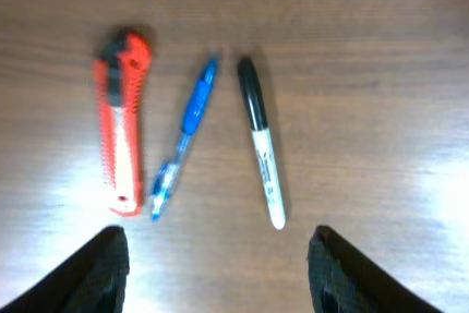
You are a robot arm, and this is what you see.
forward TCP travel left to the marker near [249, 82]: 6.0 inches
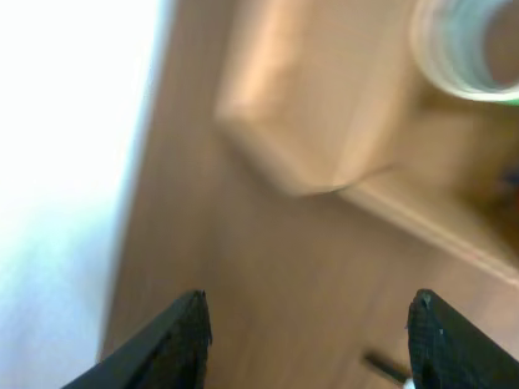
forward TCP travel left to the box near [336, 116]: 11.9 inches
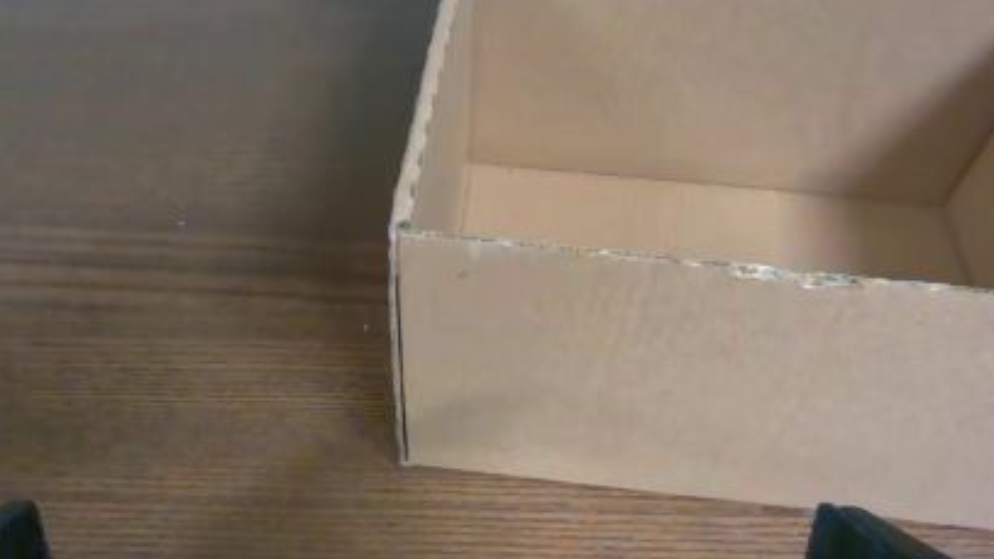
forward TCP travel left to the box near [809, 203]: 8.4 inches
